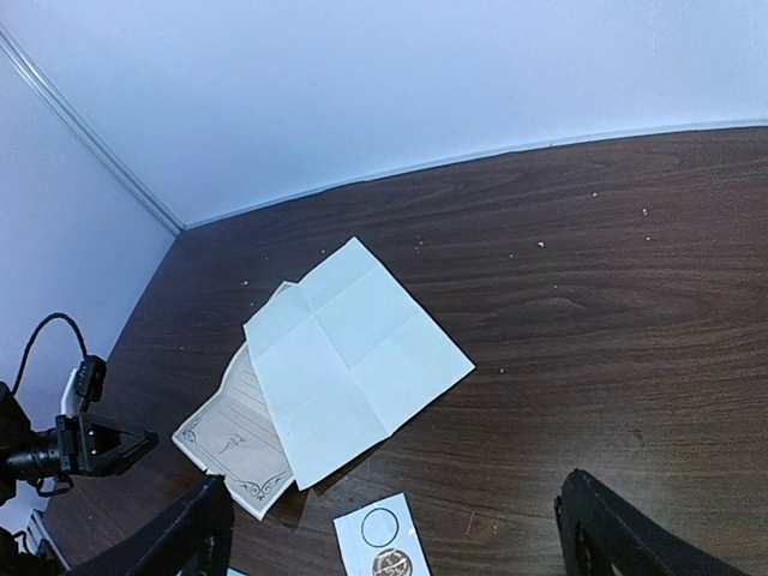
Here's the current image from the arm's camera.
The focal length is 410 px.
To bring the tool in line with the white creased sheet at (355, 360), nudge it left.
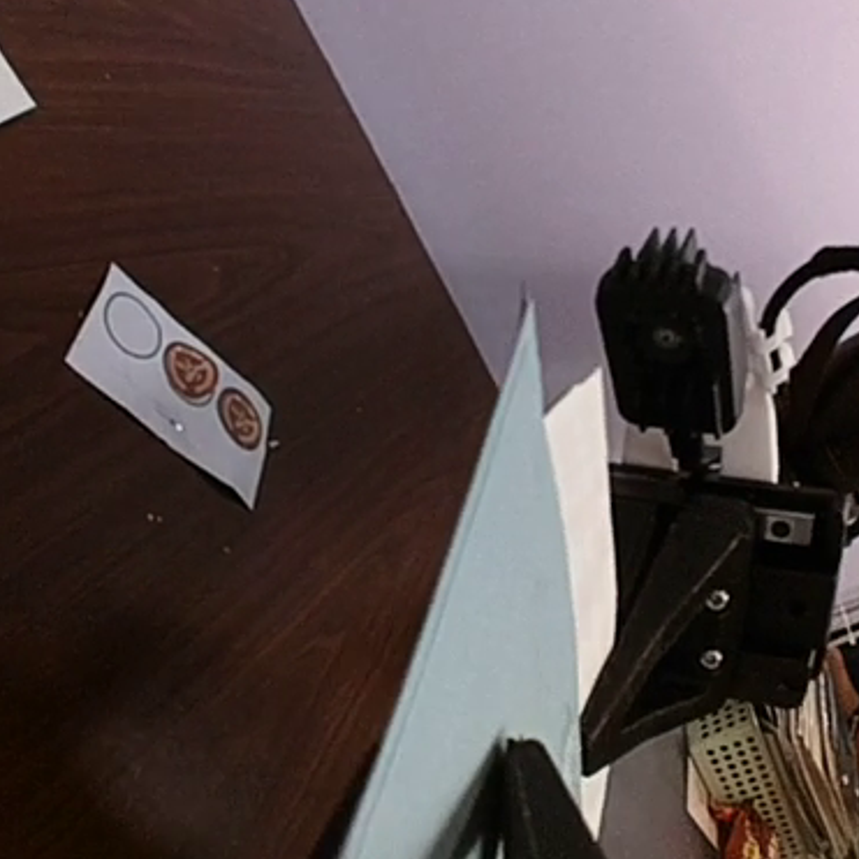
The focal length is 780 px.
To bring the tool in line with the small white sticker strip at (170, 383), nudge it left.
